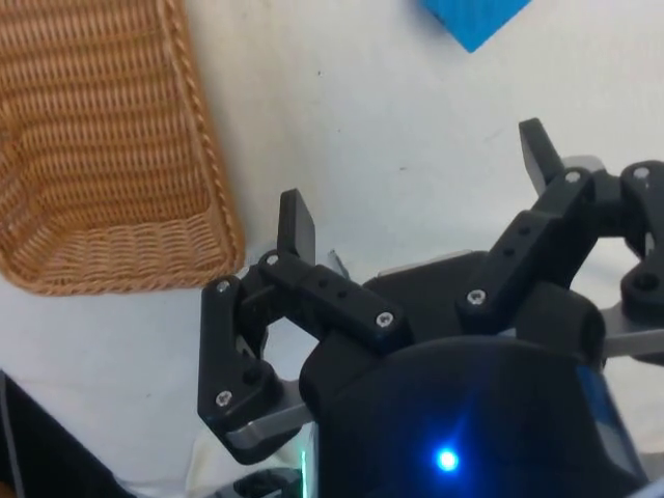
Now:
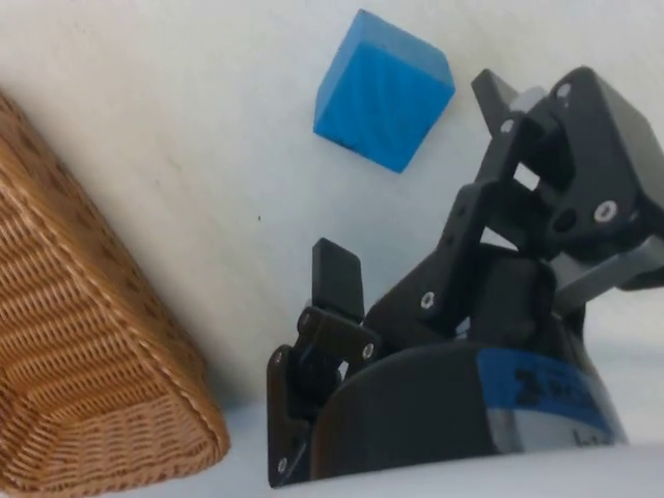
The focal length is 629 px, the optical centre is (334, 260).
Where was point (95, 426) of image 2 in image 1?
[101, 236]
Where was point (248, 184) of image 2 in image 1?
[321, 38]
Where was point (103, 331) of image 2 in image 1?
[145, 143]
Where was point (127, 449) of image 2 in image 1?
[135, 259]
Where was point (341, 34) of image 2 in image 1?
out of view
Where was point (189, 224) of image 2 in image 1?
[256, 62]
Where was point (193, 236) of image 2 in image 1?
[255, 74]
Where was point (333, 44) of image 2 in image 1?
out of view
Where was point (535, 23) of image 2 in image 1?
out of view
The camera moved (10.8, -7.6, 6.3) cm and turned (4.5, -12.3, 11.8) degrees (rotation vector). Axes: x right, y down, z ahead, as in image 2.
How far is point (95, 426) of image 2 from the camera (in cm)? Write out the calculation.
Same point in image 1: (101, 236)
Lens distortion: small
Corrected for the turn = (101, 236) rotated by (-4.5, 12.3, -11.8) degrees = (249, 318)
Shift in x = 249 − 95 = 154 px
Pixels from centre = 249 − 334 = -85 px
Depth = (focal length × move right − pixels from centre × move ahead) / shift = (629 × 10.8 − (-85) × 6.3) / 154 = (6793.2 − (-535.5)) / 154 = 7328.7 / 154 = 47.6 cm
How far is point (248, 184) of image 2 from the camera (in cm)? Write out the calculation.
Same point in image 1: (321, 38)
Lens distortion: small
Corrected for the turn = (321, 38) rotated by (-4.5, 12.3, -11.8) degrees = (415, 83)
Shift in x = 415 − 248 = 167 px
Pixels from centre = 415 − 334 = 81 px
Depth = (focal length × move right − pixels from centre × move ahead) / shift = (629 × 10.8 − 81 × 6.3) / 167 = (6793.2 − 510.3) / 167 = 6282.9 / 167 = 37.6 cm
